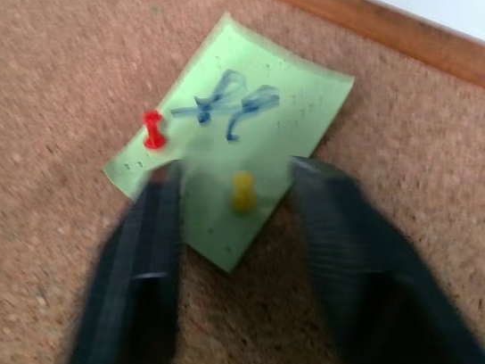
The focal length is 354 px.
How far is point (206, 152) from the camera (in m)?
0.112
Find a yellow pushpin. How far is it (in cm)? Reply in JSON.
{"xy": [243, 191], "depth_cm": 10.5}
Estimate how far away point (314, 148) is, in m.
0.109
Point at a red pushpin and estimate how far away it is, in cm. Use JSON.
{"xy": [152, 132], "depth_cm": 11.1}
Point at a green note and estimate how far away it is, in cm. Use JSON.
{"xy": [226, 134], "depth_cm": 11.5}
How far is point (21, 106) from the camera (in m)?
0.132
